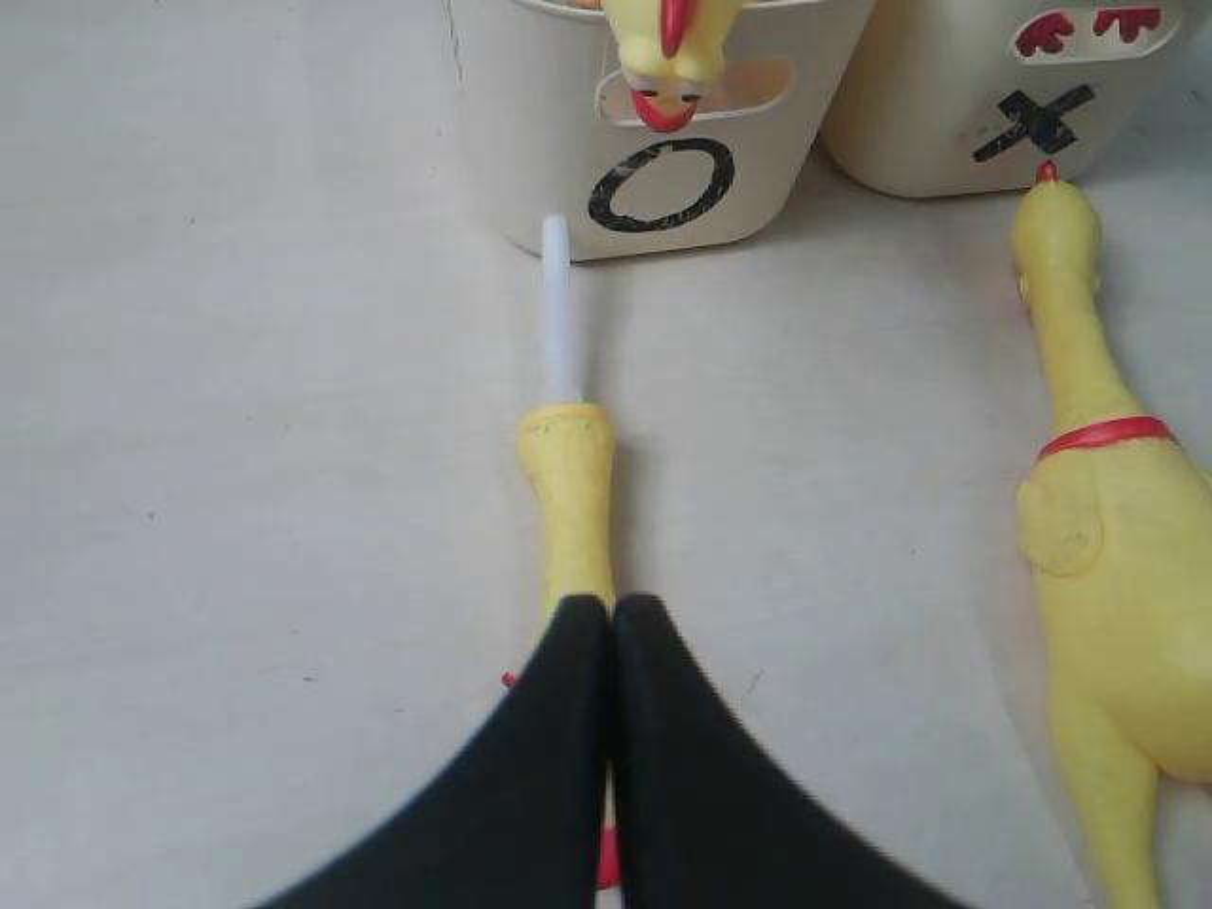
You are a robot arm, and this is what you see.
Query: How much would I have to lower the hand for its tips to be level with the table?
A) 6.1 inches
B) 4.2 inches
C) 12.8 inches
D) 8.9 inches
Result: D
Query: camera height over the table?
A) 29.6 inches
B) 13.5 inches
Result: B
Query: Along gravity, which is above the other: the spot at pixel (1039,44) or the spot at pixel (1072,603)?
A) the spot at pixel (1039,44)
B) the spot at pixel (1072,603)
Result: A
